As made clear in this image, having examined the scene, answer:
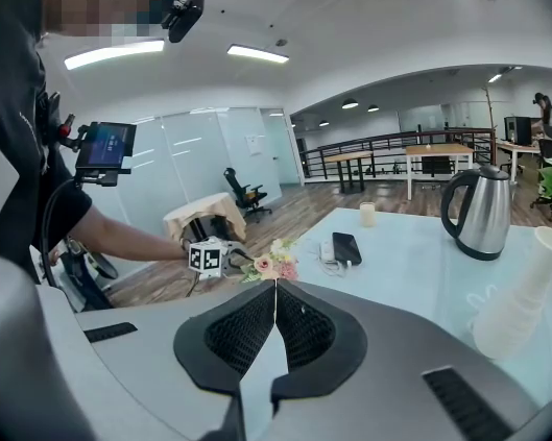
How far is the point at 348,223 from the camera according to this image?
598 millimetres

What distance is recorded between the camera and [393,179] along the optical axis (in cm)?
295.8

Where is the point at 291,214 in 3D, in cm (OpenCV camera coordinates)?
(29.1, -11.3, 290.8)

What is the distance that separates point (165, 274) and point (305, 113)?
5.341m

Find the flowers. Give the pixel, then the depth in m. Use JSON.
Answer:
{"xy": [270, 264], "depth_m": 0.342}

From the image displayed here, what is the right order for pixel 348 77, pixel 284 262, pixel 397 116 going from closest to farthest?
pixel 284 262, pixel 348 77, pixel 397 116

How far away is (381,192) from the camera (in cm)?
258.8

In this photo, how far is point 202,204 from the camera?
82.16 inches

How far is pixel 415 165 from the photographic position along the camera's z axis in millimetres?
2624

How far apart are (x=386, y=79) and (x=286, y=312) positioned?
4.058m

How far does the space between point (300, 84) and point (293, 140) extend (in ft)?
5.021

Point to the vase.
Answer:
(520, 294)

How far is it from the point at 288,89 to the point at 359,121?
2.230 meters

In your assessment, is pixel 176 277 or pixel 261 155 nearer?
pixel 176 277

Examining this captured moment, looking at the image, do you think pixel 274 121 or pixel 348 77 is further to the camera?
pixel 274 121

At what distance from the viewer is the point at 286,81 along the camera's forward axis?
3.408 metres

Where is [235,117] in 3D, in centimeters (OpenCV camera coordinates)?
(-90.3, -226.5, 298.5)

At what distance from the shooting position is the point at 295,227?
7.821ft

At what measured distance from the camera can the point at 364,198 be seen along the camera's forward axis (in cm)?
257.1
